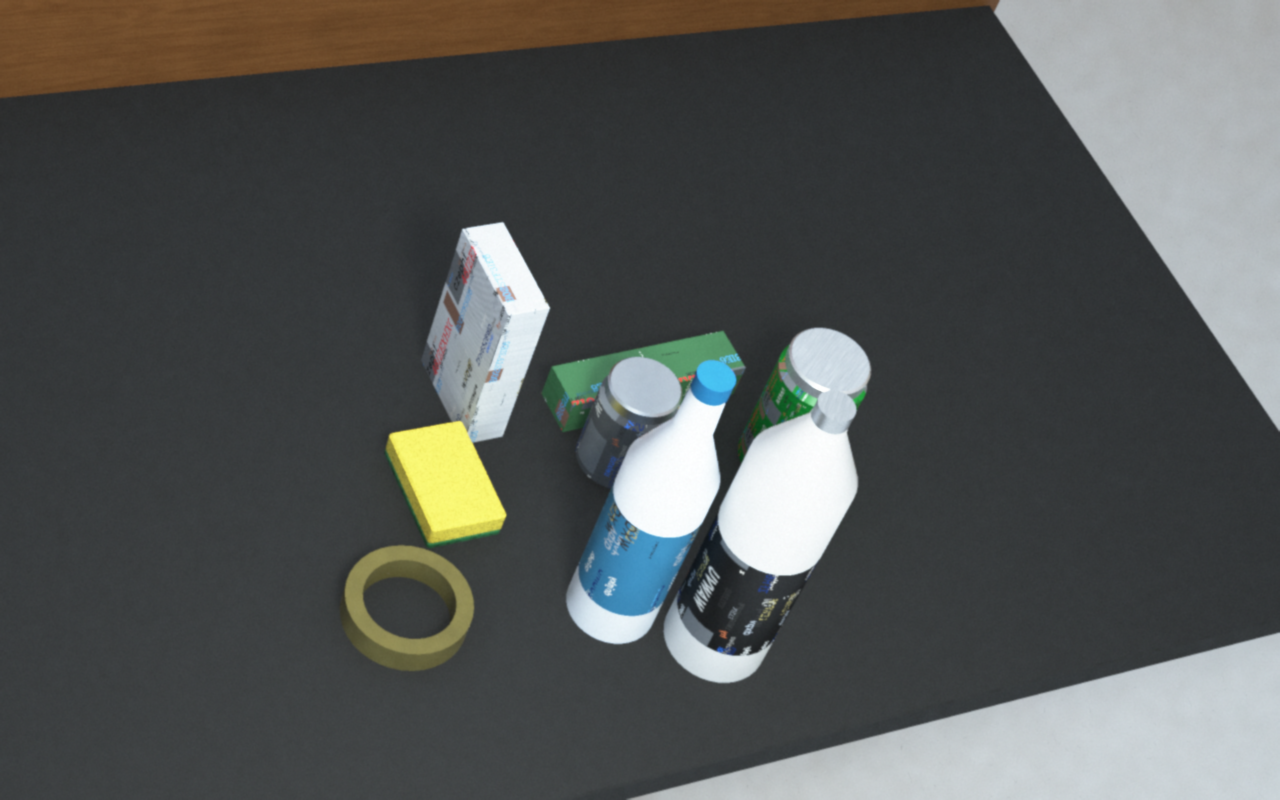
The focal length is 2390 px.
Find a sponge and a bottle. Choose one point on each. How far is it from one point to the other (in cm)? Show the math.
Sponge: pixel (444, 484), depth ≈ 198.0 cm
Bottle: pixel (764, 542), depth ≈ 182.3 cm
Offset across the image ≈ 26.0 cm
Depth offset = 198.0 − 182.3 = 15.7 cm
Distance = √(offset across the image² + depth offset²) = √(26.0² + 15.7²) = 30.4 cm
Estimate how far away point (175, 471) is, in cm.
194.8
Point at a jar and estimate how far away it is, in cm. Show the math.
Location: (625, 414)
Opposite edges: (579, 464), (665, 367)
Span in the image = √((665 − 579)² + (464 − 367)²) = 130 px
Actual span ≈ 11.6 cm
Distance = focal length × actual span / span in the image = 2390 × 11.6 / 130 = 213.3 cm
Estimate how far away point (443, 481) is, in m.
1.982
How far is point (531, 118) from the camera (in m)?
2.330
